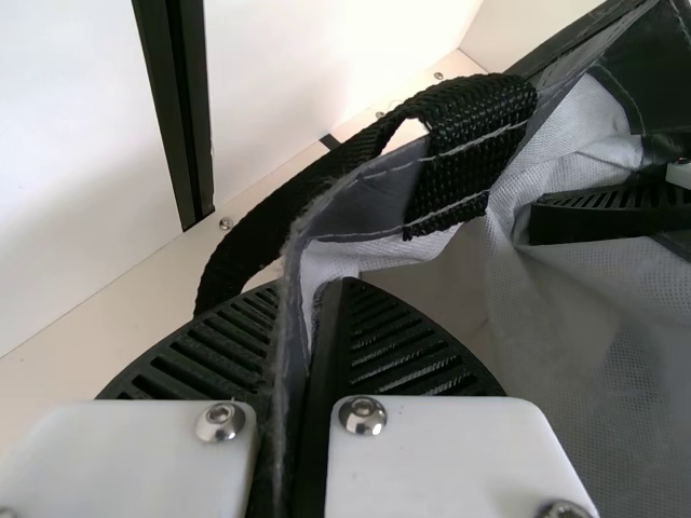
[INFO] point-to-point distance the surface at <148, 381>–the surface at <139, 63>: 21.0 cm.
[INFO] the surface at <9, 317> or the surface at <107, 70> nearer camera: The surface at <107, 70>.
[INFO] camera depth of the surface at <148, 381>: 8.3 cm.
